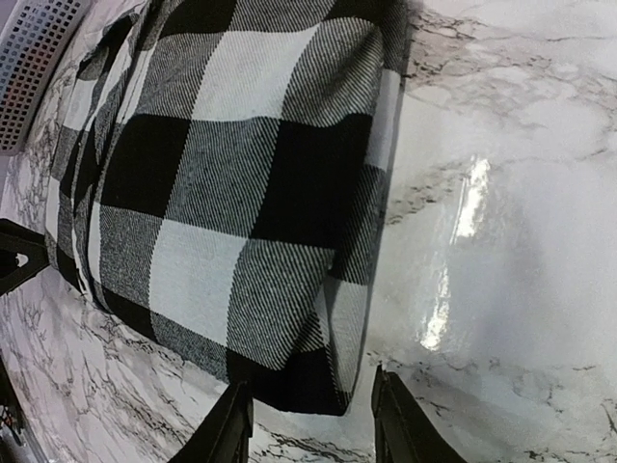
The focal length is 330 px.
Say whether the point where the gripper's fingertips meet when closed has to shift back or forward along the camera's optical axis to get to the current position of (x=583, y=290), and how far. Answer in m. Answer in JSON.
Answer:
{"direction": "back", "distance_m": 0.019}

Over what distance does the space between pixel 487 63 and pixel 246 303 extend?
117mm

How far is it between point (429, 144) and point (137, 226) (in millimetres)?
113

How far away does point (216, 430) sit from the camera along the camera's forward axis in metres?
0.06

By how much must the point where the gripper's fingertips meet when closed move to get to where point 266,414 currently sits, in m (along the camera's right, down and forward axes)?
(-0.015, 0.026, 0.030)

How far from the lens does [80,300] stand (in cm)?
21.7

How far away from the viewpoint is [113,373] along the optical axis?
0.19m

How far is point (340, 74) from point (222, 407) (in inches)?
3.94

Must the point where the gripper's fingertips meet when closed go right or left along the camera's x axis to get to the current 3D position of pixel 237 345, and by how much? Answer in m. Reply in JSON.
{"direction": "left", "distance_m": 0.021}

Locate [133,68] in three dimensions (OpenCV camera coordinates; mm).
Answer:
(-81, -78, 134)

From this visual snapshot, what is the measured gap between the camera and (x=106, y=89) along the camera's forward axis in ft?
0.47

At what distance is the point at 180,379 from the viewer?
152mm

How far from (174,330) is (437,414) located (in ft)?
0.32

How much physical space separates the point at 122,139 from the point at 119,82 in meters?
0.04

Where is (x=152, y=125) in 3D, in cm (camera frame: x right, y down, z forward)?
(-5.9, -4.1, 11.9)

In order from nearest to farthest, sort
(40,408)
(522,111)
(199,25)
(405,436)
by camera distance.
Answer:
(405,436) → (522,111) → (199,25) → (40,408)

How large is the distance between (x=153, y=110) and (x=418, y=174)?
10.5cm

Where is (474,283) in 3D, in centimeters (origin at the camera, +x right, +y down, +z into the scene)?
(5.4, 1.7, 9.3)

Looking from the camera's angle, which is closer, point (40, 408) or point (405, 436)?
point (405, 436)

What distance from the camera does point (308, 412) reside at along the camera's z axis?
107mm

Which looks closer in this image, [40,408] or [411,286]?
[411,286]

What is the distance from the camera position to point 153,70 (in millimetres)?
124

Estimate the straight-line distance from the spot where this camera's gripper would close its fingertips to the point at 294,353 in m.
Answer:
0.01

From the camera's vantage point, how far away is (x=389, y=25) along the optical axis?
0.10m

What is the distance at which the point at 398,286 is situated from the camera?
106 millimetres

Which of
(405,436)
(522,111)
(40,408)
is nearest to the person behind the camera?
(405,436)

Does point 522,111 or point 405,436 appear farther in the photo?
point 522,111
